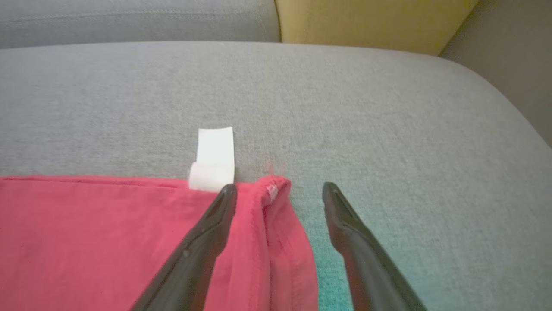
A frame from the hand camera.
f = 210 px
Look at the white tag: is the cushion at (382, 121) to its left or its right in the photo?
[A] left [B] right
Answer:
B
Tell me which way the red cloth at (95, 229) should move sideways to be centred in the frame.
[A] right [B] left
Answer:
A
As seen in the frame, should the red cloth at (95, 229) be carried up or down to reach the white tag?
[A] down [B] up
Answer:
B
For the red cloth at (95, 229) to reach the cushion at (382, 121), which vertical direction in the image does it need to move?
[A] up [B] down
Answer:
A
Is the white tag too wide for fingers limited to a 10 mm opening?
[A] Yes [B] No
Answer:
A
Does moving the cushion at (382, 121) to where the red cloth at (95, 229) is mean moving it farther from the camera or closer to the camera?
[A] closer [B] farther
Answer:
A
